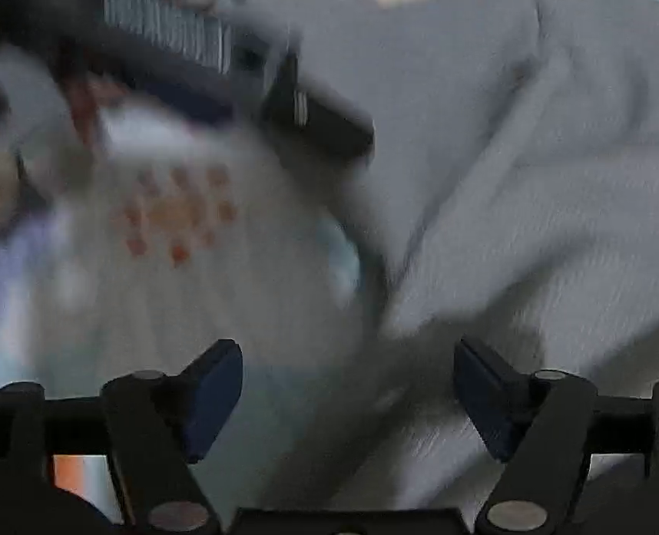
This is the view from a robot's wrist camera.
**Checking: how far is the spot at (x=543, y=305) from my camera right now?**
Somewhere near 164 mm.

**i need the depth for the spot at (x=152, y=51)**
131 mm or so.

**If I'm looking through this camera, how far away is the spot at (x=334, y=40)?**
Depth: 233 mm.

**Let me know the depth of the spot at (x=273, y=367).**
It's 164 mm away.

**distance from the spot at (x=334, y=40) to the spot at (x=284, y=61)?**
Around 98 mm.

